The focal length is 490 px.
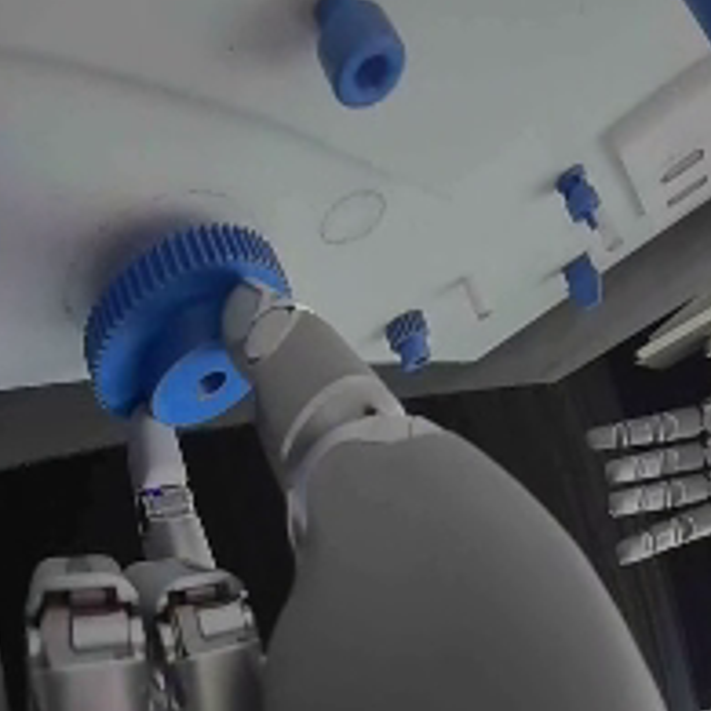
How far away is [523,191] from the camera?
20.0 cm

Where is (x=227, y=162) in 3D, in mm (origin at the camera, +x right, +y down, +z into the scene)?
(-31, -40, 120)

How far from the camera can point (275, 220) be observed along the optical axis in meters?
0.149

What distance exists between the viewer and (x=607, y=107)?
16.6 centimetres

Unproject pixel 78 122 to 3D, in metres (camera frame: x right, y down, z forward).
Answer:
(-0.054, -0.041, 0.088)

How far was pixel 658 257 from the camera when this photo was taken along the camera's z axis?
37.9cm

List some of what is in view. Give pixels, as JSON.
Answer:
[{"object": "gear", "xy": [187, 326]}]

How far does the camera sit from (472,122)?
133mm

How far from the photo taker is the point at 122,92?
0.089 metres

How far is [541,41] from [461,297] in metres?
0.162

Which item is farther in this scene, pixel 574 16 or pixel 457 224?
pixel 457 224

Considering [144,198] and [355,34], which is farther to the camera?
[144,198]

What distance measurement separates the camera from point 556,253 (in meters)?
0.273

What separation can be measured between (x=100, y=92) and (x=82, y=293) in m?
0.059

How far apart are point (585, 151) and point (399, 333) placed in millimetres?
115

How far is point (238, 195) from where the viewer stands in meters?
0.132
